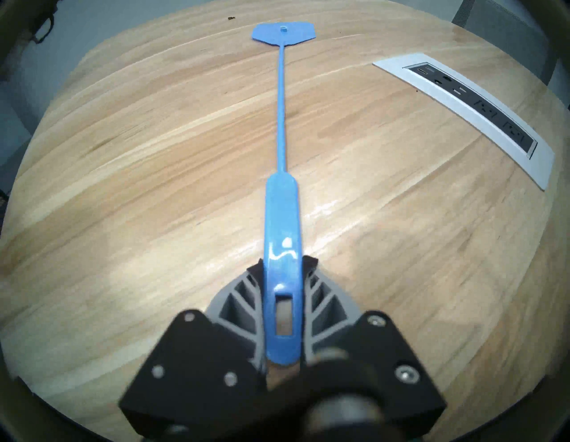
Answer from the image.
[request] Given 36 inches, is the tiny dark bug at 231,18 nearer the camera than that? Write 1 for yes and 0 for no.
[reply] 1
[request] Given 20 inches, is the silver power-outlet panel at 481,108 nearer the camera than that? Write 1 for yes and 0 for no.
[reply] 1
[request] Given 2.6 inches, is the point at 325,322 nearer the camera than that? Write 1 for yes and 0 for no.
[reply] 0
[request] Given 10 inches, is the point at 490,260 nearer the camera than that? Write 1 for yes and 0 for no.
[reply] 1
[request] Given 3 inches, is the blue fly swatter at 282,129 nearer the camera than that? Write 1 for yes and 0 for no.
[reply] 0
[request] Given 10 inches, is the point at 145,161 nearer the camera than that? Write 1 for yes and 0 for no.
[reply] 1
